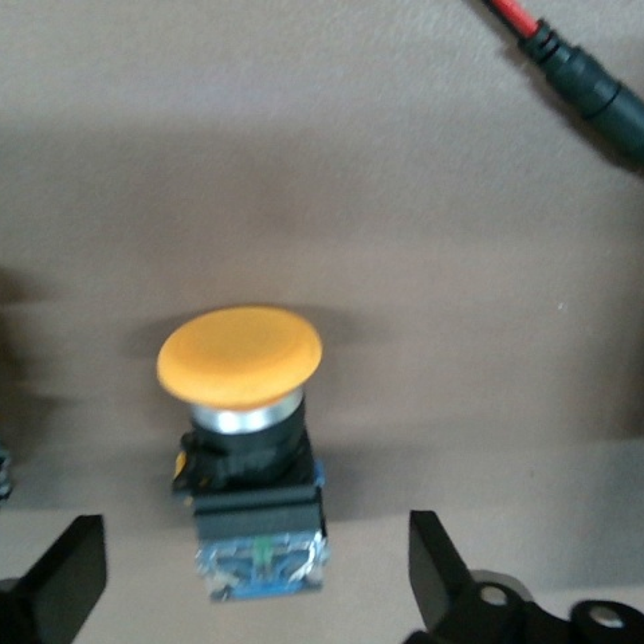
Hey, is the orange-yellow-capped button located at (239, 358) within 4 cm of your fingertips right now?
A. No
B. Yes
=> A. No
